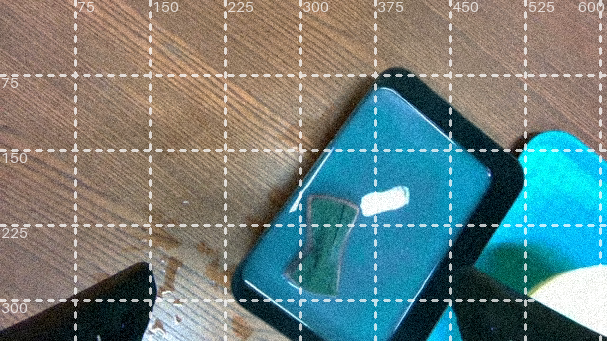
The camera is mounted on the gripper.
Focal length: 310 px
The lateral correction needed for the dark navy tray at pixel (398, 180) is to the right.
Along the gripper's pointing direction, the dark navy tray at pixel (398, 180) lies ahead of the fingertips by 8.7 inches.
